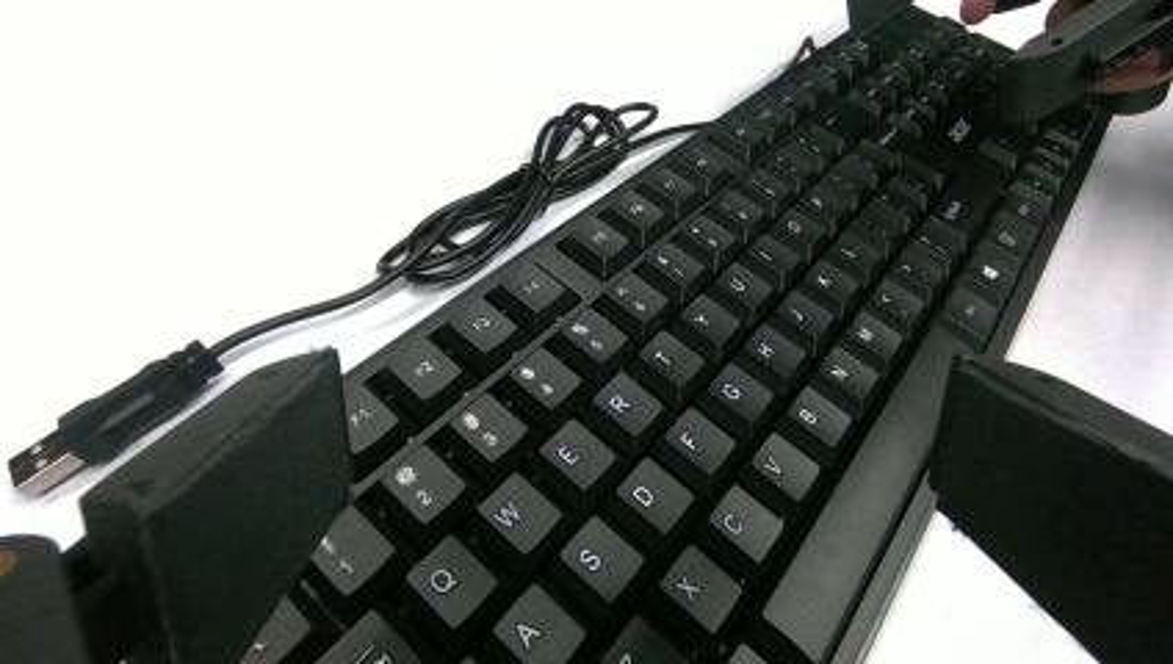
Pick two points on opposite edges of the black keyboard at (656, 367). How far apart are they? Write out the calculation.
Real size ≈ 12.8 cm
Opposite edges: (478, 285), (925, 492)
Size in pixels = √((925 − 478)² + (492 − 285)²) = 493 px
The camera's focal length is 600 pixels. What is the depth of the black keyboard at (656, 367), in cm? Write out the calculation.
Distance = focal length × real size ÷ size in pixels = 600 × 12.8 ÷ 493 = 15.6 cm
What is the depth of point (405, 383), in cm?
14.0
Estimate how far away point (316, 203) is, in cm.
20.4
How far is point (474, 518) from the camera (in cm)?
12.6
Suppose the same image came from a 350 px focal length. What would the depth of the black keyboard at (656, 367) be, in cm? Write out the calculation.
Distance = focal length × real size ÷ size in pixels = 350 × 12.8 ÷ 493 = 9.1 cm
